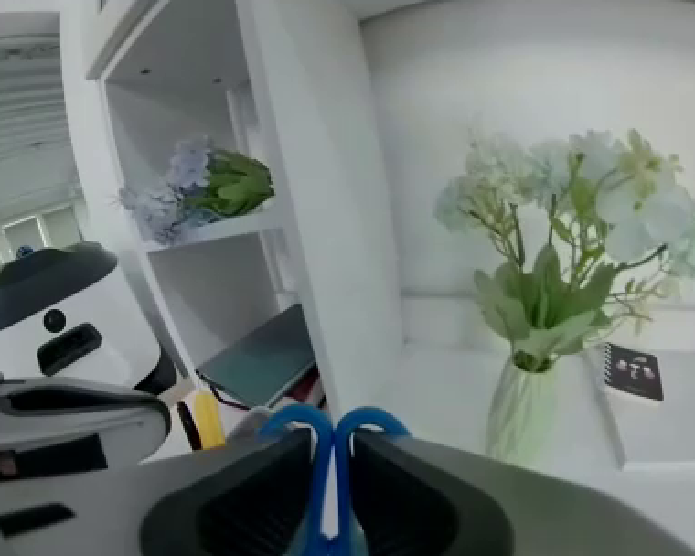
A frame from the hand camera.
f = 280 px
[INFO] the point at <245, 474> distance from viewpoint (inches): 2.5
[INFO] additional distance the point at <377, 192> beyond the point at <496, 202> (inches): 8.0
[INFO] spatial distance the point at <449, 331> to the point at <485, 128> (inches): 11.7
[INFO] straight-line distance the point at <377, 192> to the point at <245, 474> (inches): 13.3
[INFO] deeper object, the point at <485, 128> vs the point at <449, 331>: point at <449, 331>
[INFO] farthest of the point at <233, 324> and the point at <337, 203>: point at <233, 324>
